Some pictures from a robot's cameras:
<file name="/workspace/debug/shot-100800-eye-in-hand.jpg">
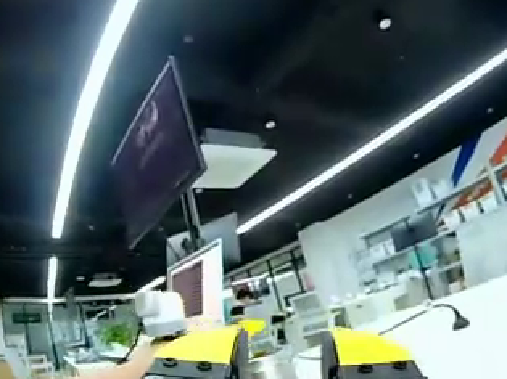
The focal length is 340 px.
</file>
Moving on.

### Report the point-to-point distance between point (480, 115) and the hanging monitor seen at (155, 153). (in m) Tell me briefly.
Point (480, 115) and the hanging monitor seen at (155, 153) sit about 5.11 metres from each other.

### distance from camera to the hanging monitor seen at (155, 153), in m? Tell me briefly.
In camera coordinates, the hanging monitor seen at (155, 153) has a depth of 0.96 metres.

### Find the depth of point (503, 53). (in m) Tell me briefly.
The estimated depth of point (503, 53) from the camera is 2.72 metres.

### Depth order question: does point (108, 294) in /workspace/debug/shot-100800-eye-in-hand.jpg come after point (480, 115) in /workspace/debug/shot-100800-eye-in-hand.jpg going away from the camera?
Yes

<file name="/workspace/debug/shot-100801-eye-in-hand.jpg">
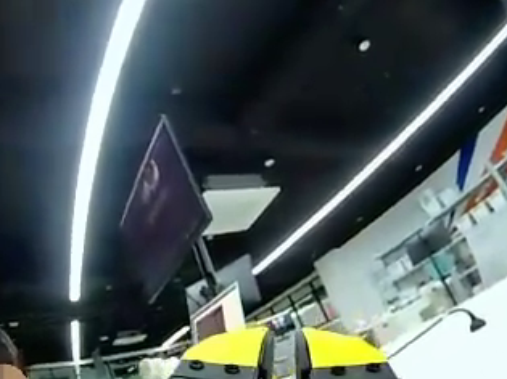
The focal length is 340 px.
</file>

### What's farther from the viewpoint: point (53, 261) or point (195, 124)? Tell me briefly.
Given point (53, 261) and point (195, 124), the farther one from the lens is point (53, 261).

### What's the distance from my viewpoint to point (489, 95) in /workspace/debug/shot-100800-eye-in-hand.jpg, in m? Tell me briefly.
Along the camera's viewing axis, point (489, 95) in /workspace/debug/shot-100800-eye-in-hand.jpg is 3.91 metres out.

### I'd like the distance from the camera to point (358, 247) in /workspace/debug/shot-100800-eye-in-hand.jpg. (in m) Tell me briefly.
Point (358, 247) in /workspace/debug/shot-100800-eye-in-hand.jpg sits 5.35 metres from the camera.

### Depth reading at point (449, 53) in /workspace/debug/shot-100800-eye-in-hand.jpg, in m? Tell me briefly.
Along the camera's viewing axis, point (449, 53) in /workspace/debug/shot-100800-eye-in-hand.jpg is 3.11 metres out.

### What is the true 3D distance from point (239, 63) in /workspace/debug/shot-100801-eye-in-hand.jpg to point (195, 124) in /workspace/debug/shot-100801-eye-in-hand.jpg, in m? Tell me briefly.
Going straight from point (239, 63) in /workspace/debug/shot-100801-eye-in-hand.jpg to point (195, 124) in /workspace/debug/shot-100801-eye-in-hand.jpg covers 0.72 metres.

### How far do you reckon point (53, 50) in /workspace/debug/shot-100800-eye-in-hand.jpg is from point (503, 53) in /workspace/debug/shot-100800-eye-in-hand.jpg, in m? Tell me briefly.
The Euclidean distance from point (53, 50) in /workspace/debug/shot-100800-eye-in-hand.jpg to point (503, 53) in /workspace/debug/shot-100800-eye-in-hand.jpg measures 4.32 metres.

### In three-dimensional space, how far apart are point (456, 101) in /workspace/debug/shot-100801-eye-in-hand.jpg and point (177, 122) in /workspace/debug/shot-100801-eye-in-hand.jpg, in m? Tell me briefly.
As the crow flies, point (456, 101) in /workspace/debug/shot-100801-eye-in-hand.jpg to point (177, 122) in /workspace/debug/shot-100801-eye-in-hand.jpg is 3.70 metres.

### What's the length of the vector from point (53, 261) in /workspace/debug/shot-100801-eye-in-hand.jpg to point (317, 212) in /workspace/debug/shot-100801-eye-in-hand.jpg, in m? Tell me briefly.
The straight-line distance between point (53, 261) in /workspace/debug/shot-100801-eye-in-hand.jpg and point (317, 212) in /workspace/debug/shot-100801-eye-in-hand.jpg is 3.73 metres.

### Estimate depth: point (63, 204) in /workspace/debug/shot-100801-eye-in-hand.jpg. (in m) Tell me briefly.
The camera is separated from point (63, 204) in /workspace/debug/shot-100801-eye-in-hand.jpg by 3.21 metres.

